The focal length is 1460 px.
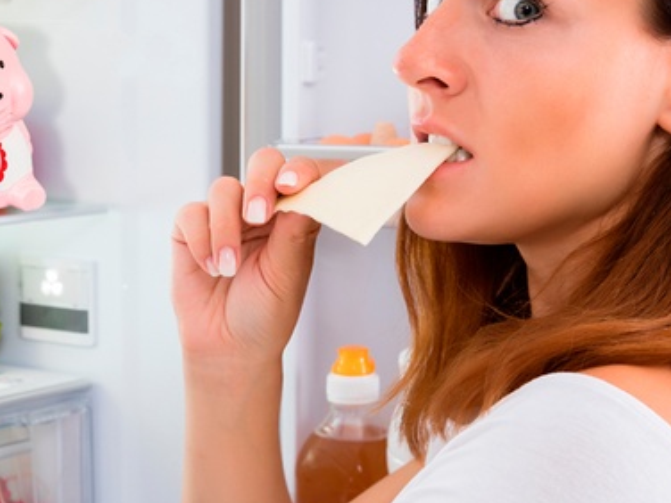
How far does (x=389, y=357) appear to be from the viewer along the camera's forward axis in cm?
177

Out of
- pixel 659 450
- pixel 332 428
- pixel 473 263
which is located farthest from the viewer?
pixel 332 428

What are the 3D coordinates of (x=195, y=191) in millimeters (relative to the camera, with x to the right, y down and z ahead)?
(-169, -72, 1751)

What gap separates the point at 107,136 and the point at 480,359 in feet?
3.10

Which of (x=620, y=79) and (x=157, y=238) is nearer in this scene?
(x=620, y=79)

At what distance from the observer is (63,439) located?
1833mm

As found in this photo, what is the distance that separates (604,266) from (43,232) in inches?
41.8

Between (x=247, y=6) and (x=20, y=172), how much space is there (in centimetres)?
35

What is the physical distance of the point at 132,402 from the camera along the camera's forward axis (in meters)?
1.83

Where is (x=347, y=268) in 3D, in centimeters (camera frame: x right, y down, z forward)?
(1, 2, 177)

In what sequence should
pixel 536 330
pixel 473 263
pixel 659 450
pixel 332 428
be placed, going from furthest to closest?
pixel 332 428 > pixel 473 263 > pixel 536 330 > pixel 659 450

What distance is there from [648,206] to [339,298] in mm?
832

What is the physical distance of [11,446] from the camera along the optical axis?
70.4 inches

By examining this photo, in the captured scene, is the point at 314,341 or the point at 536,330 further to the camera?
the point at 314,341

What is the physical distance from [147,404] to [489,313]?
74cm

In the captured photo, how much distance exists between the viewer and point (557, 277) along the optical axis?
1042 millimetres

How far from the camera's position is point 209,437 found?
1.23 metres

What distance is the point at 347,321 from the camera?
178 centimetres

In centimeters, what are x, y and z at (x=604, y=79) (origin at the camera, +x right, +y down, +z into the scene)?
(16, -11, 92)

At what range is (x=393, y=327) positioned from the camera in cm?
177

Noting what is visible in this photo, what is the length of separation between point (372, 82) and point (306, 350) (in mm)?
327

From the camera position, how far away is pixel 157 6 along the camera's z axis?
5.72 feet

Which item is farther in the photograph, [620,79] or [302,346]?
[302,346]
